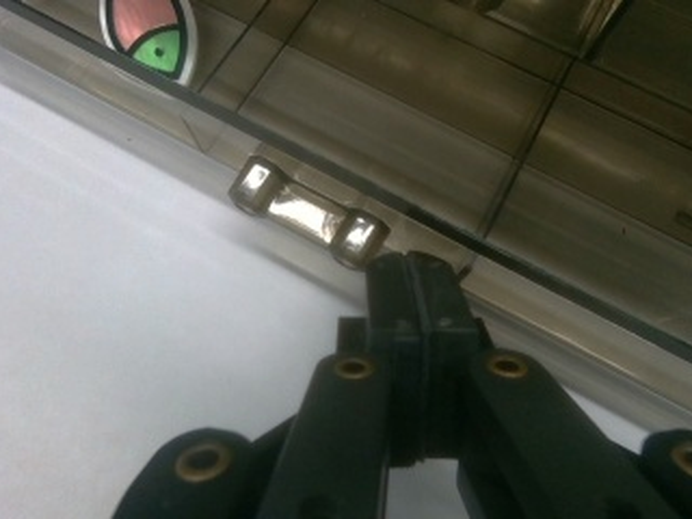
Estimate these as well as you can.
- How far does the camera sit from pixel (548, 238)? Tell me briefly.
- Roughly 106 mm.
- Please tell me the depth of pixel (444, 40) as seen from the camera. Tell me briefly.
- Roughly 129 mm.
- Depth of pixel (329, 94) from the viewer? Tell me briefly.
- 121 mm or so.
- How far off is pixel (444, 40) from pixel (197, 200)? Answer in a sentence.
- It's about 80 mm.
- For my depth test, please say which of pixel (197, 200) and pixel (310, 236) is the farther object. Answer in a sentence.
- It's pixel (197, 200).
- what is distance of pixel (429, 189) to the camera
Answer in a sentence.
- The camera is 111 mm from pixel (429, 189).
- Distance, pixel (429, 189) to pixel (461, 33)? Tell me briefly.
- Straight line: 52 mm.
